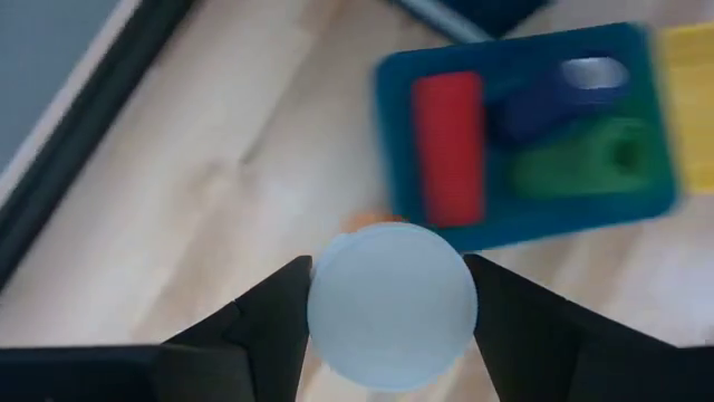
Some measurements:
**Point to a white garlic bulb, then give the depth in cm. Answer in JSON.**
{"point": null, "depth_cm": null}

